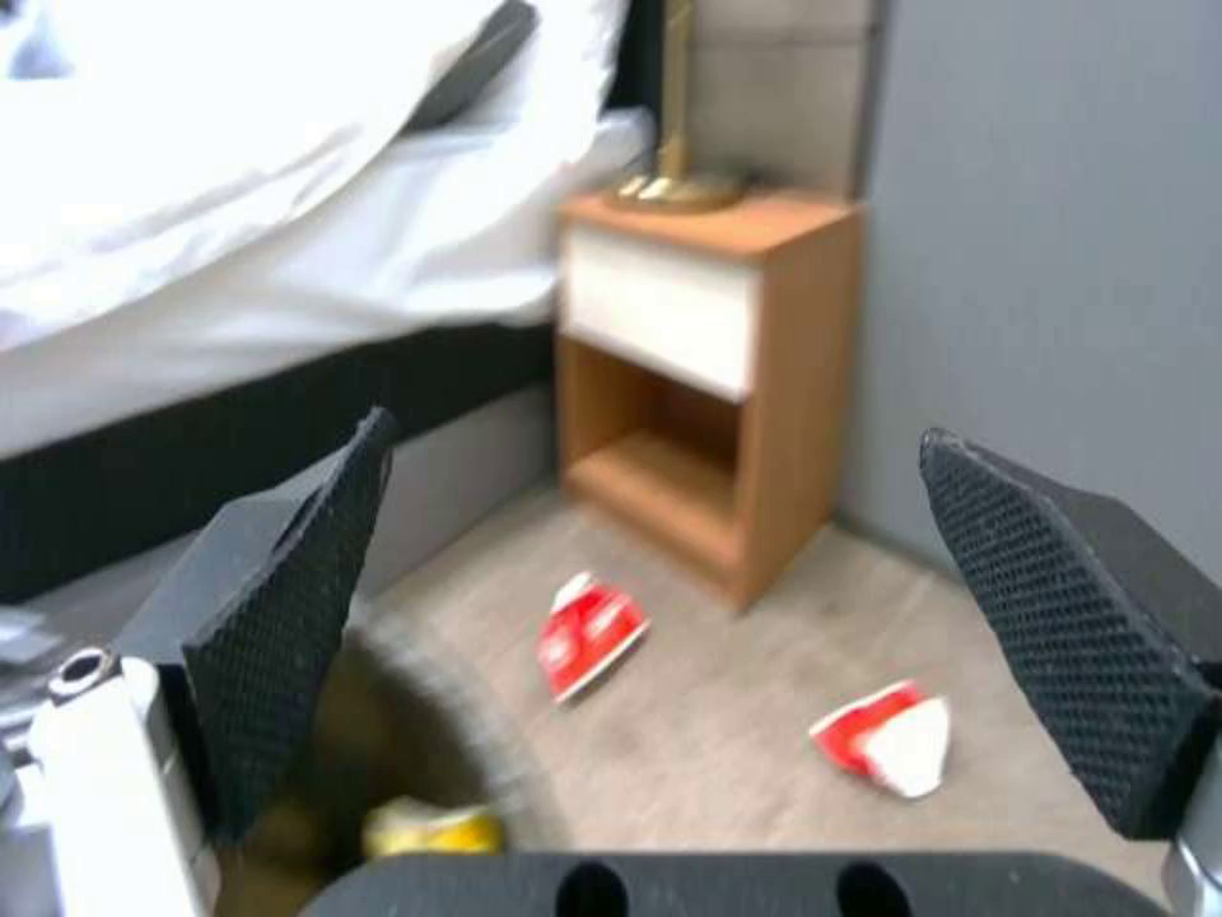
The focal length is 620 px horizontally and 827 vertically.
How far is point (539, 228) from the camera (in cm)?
103.1
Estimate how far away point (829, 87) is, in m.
0.992
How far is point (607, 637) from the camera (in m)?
0.913
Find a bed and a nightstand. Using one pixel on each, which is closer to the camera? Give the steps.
Bed: at (255, 231), depth ~ 72.1 cm
Nightstand: at (712, 369), depth ~ 89.3 cm
Depths: 72.1 < 89.3
Closer to the camera: bed
